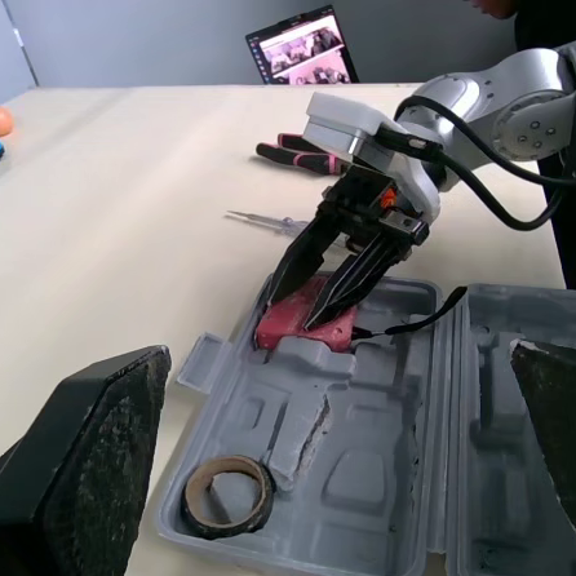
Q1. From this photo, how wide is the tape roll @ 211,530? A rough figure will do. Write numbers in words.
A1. Four centimetres.

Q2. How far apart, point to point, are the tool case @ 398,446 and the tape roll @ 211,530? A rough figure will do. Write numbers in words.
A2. Ten centimetres.

